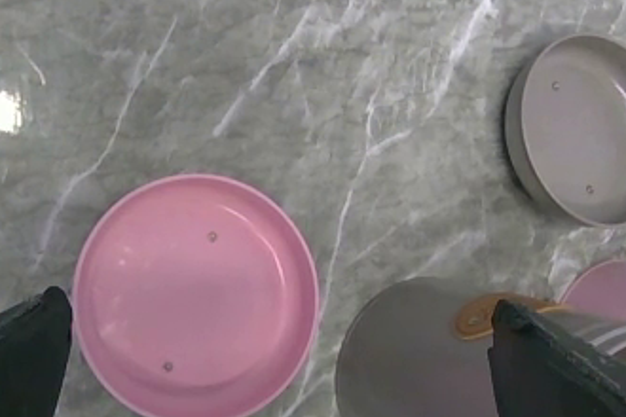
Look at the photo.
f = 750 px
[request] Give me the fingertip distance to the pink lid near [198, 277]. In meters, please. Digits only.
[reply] 0.205
